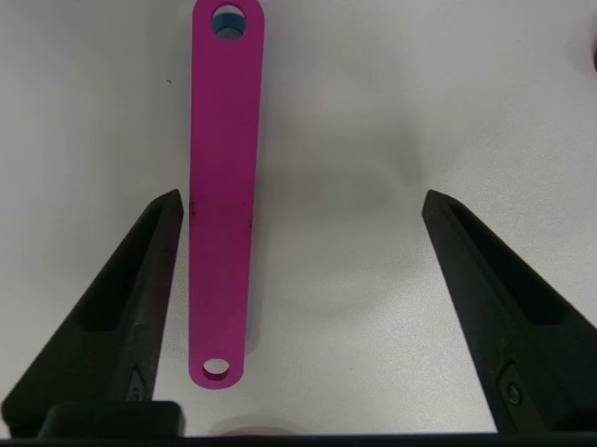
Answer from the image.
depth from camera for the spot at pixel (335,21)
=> approx. 12.2 cm
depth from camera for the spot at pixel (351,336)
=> approx. 15.3 cm
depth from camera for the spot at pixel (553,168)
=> approx. 13.6 cm
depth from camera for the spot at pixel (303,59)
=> approx. 12.5 cm
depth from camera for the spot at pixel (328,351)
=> approx. 15.5 cm
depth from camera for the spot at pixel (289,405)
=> approx. 16.2 cm
